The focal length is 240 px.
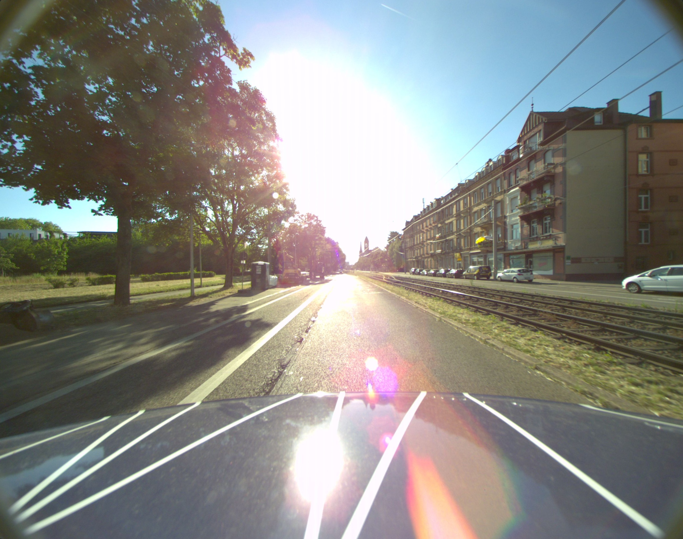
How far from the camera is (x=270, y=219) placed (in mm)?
20301

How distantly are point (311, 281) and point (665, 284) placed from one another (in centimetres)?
3178

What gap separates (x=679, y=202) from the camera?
917 inches

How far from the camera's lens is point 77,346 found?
18.7 ft

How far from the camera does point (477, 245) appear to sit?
4076 centimetres

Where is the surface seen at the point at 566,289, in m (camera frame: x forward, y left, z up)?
(19.04, -17.77, -1.35)

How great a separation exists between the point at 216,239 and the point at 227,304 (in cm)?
947

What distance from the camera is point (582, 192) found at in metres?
23.7

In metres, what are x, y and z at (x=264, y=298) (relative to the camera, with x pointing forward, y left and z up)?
(14.77, 4.84, -1.64)

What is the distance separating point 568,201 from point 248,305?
101 feet

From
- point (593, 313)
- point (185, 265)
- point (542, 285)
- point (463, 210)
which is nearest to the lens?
point (593, 313)

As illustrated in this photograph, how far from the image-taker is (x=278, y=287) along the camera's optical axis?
23.7 meters

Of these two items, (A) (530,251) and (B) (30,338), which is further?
(A) (530,251)

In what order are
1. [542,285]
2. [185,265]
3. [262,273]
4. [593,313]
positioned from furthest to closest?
[185,265]
[542,285]
[262,273]
[593,313]

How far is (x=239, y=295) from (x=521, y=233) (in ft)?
108

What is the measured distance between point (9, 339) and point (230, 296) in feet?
33.1

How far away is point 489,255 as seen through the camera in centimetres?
3688

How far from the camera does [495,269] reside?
96.7 ft

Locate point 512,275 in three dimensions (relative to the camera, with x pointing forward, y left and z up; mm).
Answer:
(25405, -17990, -338)

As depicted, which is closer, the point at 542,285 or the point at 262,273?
the point at 262,273

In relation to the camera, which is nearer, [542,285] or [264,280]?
[264,280]

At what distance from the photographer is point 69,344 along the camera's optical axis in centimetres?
583

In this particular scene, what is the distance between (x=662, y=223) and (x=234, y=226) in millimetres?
39398
